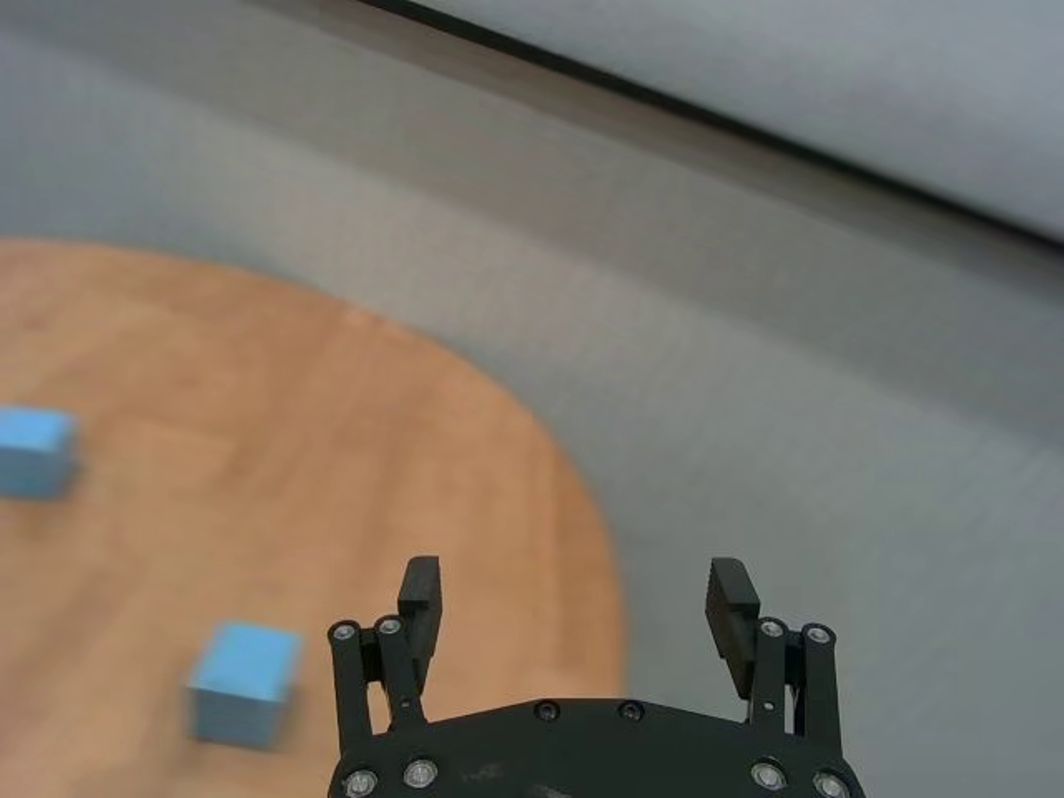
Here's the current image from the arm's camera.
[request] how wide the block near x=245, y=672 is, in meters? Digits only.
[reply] 0.035
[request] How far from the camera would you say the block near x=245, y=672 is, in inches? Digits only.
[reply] 9.4
